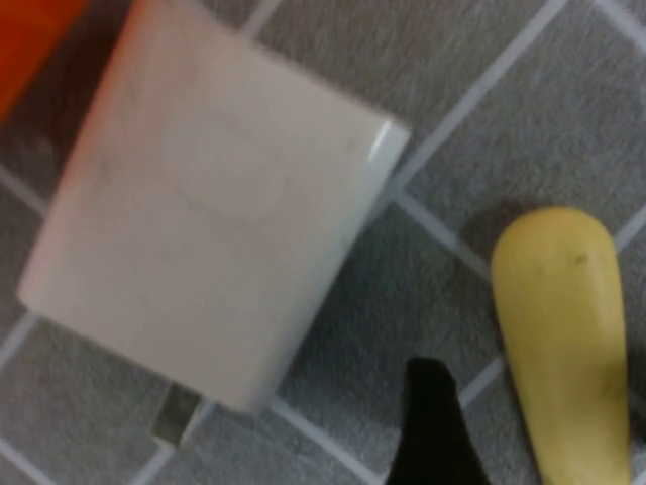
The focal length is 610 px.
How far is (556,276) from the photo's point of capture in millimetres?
116

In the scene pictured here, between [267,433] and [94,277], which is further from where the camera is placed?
[267,433]

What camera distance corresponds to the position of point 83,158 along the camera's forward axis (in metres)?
0.096

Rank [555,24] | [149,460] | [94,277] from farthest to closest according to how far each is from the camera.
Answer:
[149,460], [555,24], [94,277]

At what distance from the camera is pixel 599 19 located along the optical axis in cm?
12.7

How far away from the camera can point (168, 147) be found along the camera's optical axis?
94 mm

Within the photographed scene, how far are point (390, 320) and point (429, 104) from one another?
0.159ft

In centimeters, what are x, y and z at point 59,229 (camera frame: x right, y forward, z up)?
(-4.1, 9.7, 0.3)

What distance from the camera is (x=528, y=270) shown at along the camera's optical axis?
11.8cm

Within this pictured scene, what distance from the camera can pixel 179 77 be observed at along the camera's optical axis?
3.66 inches

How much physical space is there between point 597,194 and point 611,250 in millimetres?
18

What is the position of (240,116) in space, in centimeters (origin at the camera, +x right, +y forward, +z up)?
(-1.2, 9.3, 2.0)

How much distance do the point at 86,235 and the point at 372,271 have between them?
63mm

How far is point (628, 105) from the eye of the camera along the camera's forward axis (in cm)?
13.0

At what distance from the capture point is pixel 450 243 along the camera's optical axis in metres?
0.135

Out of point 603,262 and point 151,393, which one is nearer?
point 603,262

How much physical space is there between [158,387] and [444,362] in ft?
0.222
